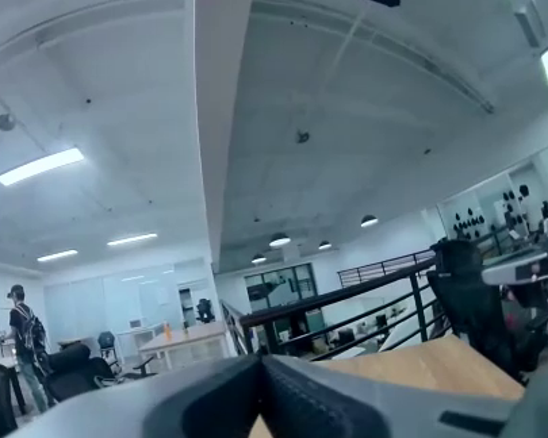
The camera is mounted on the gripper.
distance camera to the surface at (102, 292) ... 3.9 m
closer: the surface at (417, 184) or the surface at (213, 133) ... The surface at (213, 133)
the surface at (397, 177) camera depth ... 5.6 m
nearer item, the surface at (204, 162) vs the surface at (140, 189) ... The surface at (204, 162)
